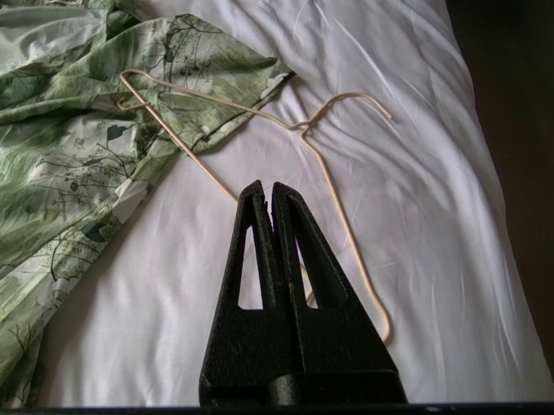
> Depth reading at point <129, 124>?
Roughly 15.0 inches
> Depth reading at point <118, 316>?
Roughly 11.4 inches
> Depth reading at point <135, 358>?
Roughly 10.9 inches
